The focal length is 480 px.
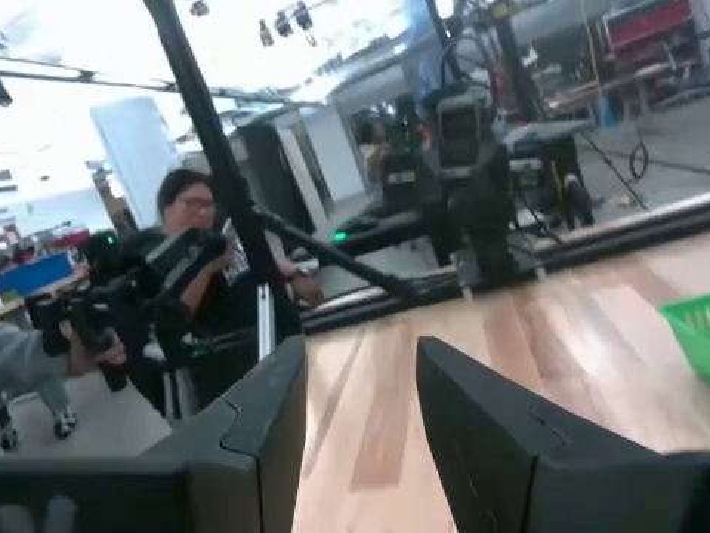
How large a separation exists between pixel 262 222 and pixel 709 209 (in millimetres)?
651

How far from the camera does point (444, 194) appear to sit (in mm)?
584

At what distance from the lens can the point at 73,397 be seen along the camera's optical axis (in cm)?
377.4

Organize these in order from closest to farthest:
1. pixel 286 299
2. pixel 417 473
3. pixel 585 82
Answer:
pixel 417 473 < pixel 286 299 < pixel 585 82

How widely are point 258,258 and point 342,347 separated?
0.209 metres

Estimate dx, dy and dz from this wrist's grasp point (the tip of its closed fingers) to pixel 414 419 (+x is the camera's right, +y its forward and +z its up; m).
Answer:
(0.057, 0.372, -0.133)

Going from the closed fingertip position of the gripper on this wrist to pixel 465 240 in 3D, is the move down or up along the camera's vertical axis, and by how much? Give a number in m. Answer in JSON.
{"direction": "up", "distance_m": 0.059}

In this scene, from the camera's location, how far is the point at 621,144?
412.4 cm

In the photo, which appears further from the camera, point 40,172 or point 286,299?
point 40,172

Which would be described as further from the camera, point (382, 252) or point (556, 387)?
point (382, 252)

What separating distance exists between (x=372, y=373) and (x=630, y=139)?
4.300 meters

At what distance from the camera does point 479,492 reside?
76 millimetres

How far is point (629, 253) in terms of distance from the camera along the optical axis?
0.702 m

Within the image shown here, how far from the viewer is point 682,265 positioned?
612 mm

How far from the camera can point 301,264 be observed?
821 mm

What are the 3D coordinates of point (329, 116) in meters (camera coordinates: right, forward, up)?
(-0.241, 4.320, 1.349)

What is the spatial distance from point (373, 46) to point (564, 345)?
13.227 feet

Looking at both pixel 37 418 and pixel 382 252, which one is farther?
pixel 37 418

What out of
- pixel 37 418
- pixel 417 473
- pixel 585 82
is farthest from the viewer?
pixel 585 82

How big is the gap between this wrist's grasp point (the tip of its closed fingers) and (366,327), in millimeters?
677

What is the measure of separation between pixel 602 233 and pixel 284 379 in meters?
0.800

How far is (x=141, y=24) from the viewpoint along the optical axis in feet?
11.900

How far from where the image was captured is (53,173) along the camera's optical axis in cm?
425.2

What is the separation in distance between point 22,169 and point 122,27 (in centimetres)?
169.5

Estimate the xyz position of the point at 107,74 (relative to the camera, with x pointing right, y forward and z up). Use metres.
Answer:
(-1.953, 3.619, 1.511)

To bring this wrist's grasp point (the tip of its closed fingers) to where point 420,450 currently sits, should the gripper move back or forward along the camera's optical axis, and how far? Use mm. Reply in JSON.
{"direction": "forward", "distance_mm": 320}

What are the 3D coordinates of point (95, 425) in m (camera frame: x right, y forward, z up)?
(-1.761, 3.095, -1.080)
